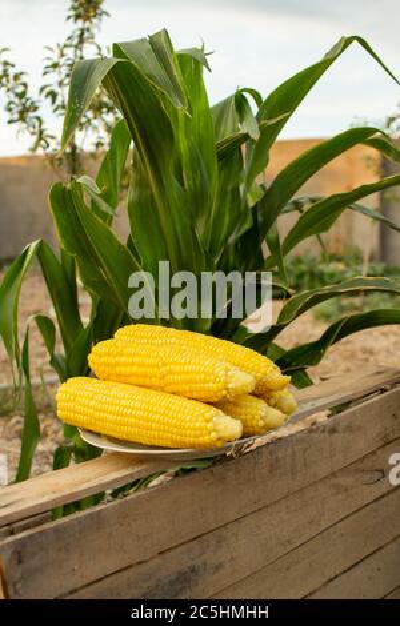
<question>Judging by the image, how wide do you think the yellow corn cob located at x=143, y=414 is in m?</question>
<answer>About 0.05 m.</answer>
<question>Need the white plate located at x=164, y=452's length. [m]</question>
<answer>close to 0.21 m</answer>
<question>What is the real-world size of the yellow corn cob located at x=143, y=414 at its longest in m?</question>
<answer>0.19 m.</answer>
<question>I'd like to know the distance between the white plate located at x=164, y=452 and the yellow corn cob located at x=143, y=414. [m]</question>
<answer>They're about 0.04 m apart.</answer>
